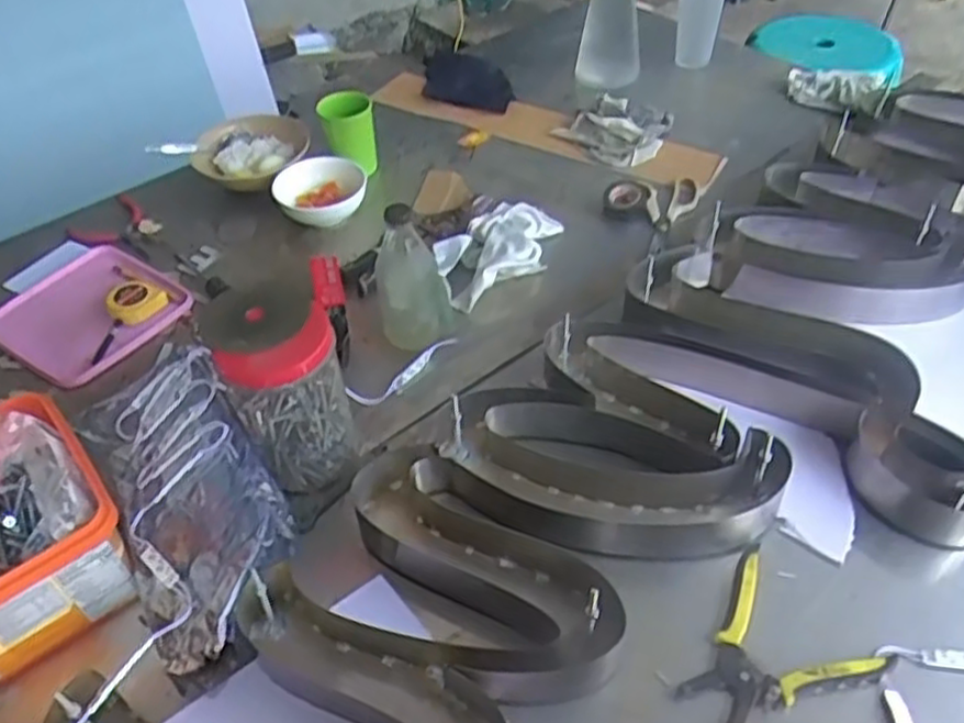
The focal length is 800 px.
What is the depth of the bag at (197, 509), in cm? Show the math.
Edges: (122, 389), (222, 655)
True span ≈ 25.2 cm
Apparent span = sqrt((222 - 122)^2 + (655 - 389)^2) = 284 px
Depth = focal length * true span / apparent span = 800 * 25.2 / 284 = 71.0 cm
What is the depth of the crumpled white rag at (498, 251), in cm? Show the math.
Edges: (442, 276), (548, 214)
True span ≈ 15.4 cm
Apparent span = sqrt((548 - 442)^2 + (276 - 214)^2) = 123 px
Depth = focal length * true span / apparent span = 800 * 15.4 / 123 = 100.2 cm
